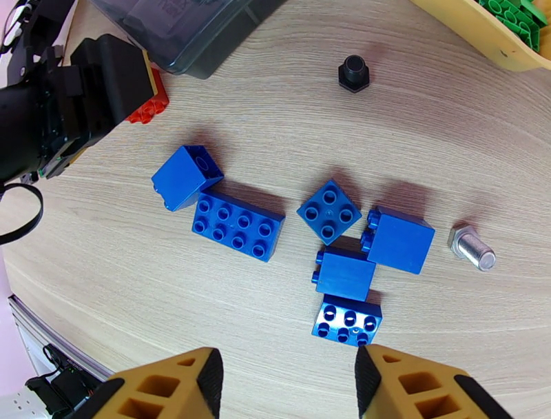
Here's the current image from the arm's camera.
Aligning with the yellow bin near 468,23. Lateral correction? Vertical correction? Roughly is fine.
Answer: 5 inches to the right and 6 inches up
Say whether the arm needs to shift left or right to align with the silvery metal bolt near 472,249.
Answer: Right
Along the approach axis only, how far from the fingertips to the silvery metal bolt near 472,249? Roughly is fine.
Answer: About 3 inches
Depth to the yellow bin near 468,23, please. Roughly is fine.
Answer: About 5 inches
